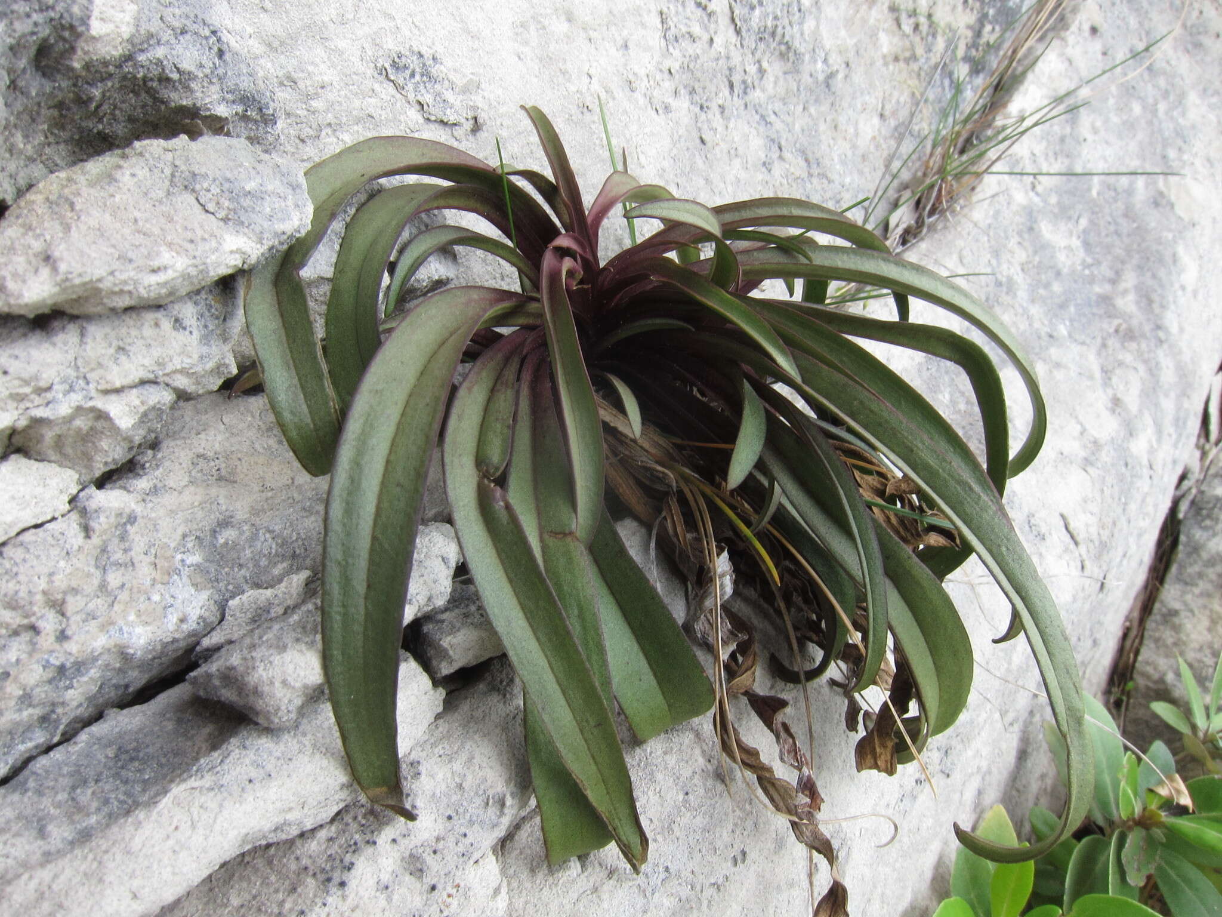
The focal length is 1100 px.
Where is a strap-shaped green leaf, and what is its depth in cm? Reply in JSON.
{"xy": [537, 622], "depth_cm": 33.2}
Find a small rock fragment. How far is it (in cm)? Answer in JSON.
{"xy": [456, 634], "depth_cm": 37.9}
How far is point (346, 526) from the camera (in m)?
0.315
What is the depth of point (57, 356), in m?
0.344
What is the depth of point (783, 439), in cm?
40.4
